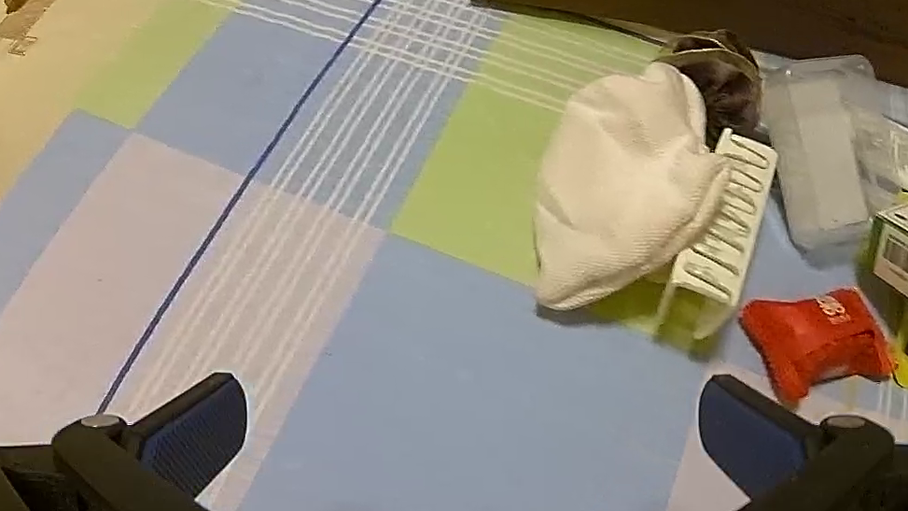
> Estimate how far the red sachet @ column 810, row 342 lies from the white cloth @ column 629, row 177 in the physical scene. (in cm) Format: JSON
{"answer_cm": 10.2}
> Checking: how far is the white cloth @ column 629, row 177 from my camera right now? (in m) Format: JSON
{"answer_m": 0.258}
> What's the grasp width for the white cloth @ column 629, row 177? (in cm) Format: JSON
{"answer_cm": 7.4}
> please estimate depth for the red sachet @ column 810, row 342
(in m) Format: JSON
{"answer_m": 0.255}
